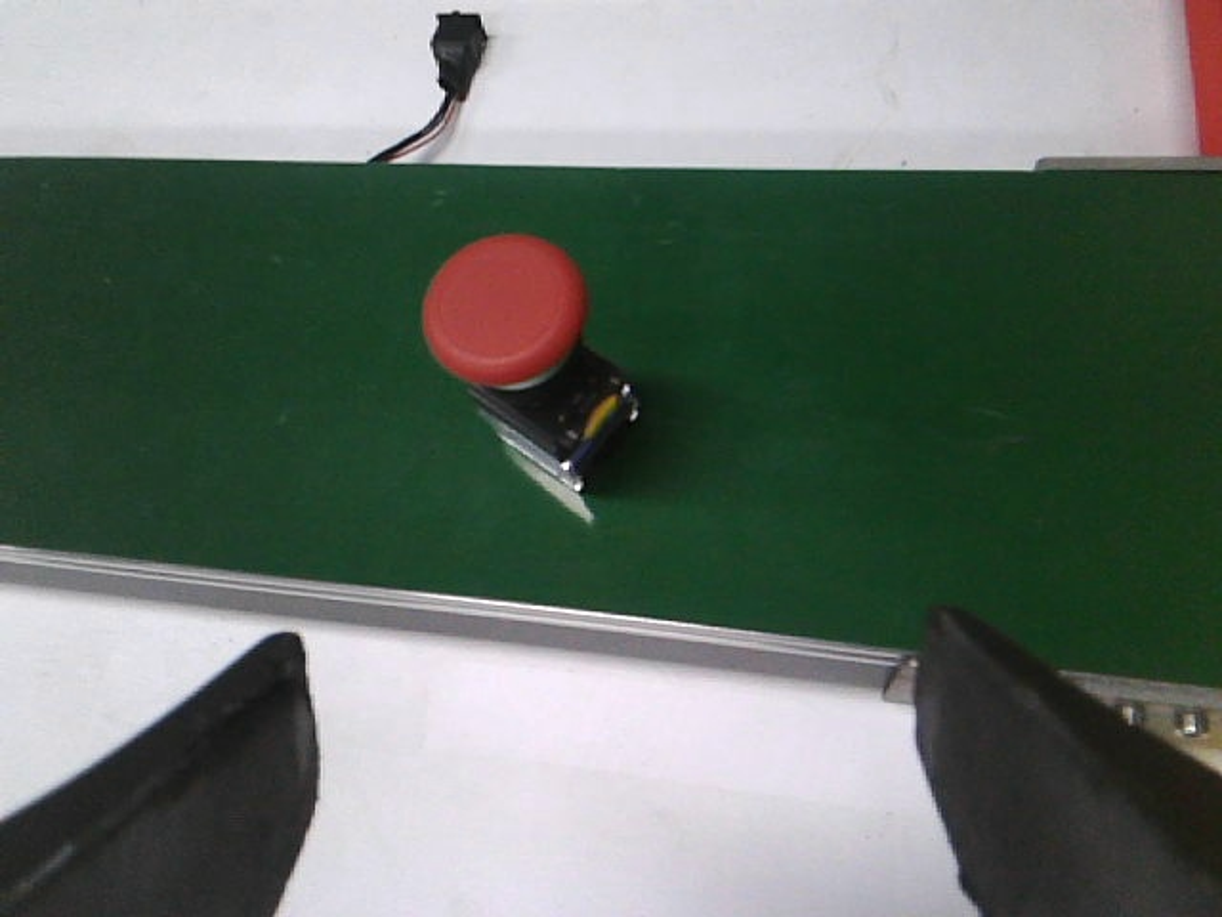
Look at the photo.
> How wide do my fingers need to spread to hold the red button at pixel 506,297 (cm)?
3.6
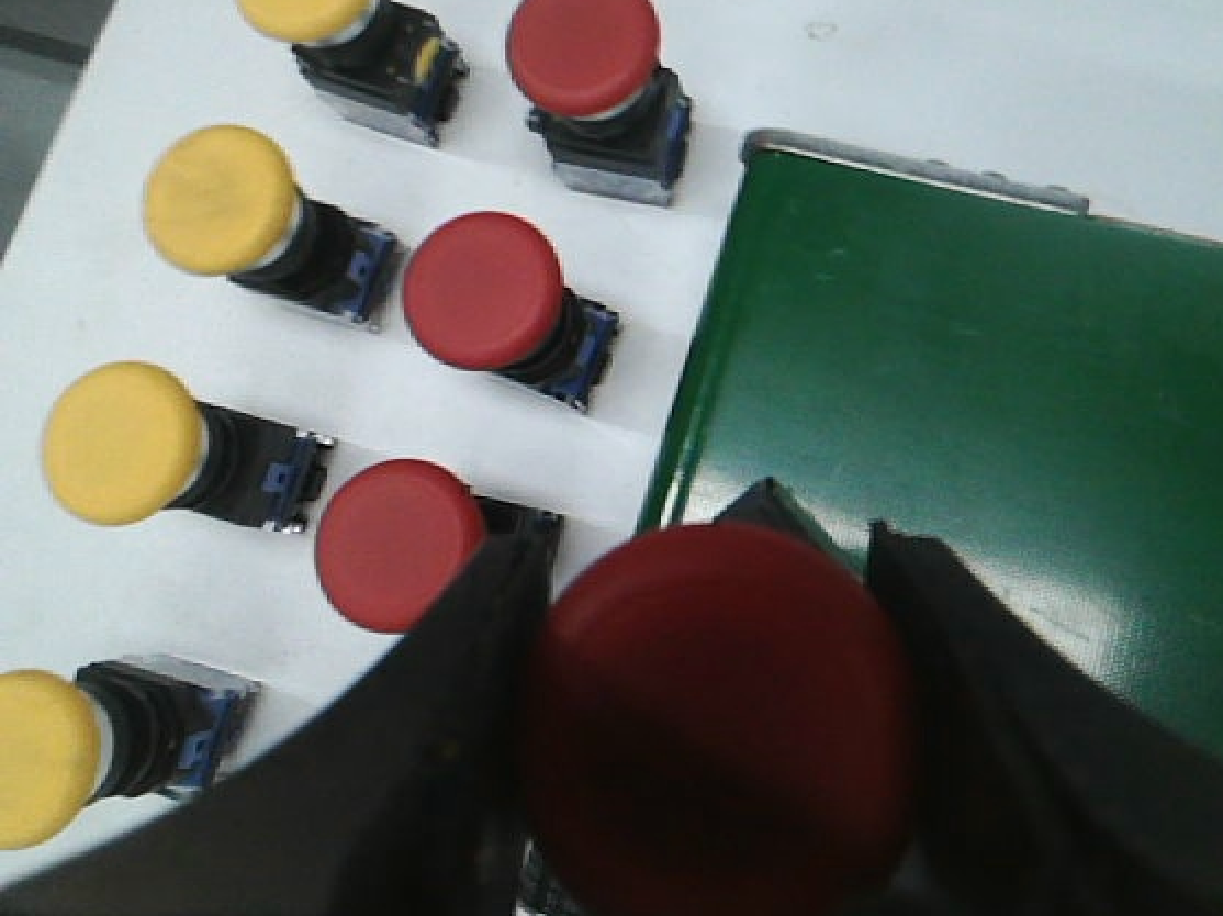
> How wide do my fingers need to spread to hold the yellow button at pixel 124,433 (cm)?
3.8
